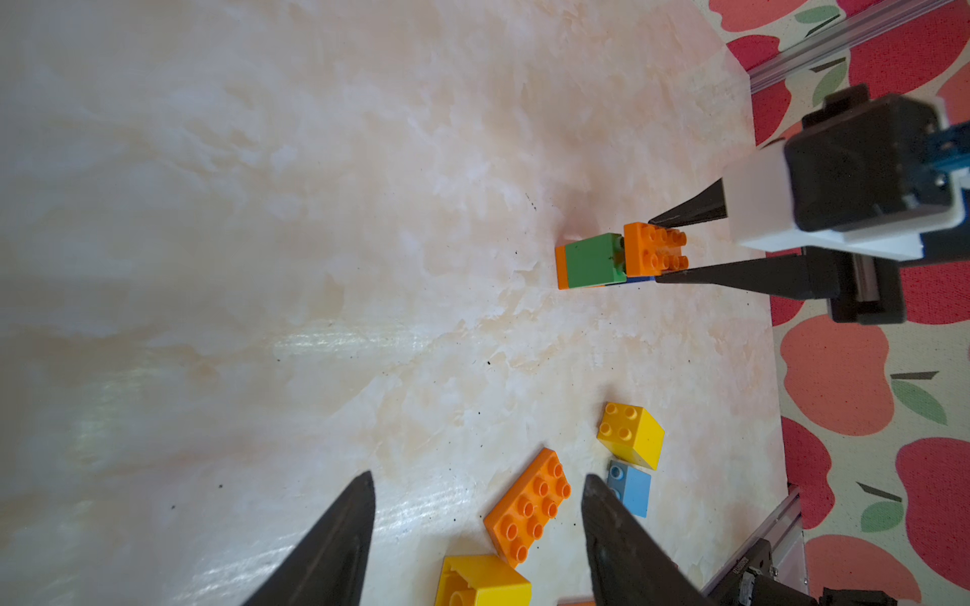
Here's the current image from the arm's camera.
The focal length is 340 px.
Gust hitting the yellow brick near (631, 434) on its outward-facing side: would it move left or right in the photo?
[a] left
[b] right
[a]
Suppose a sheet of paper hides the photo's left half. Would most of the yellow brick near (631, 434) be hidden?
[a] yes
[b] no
[b]
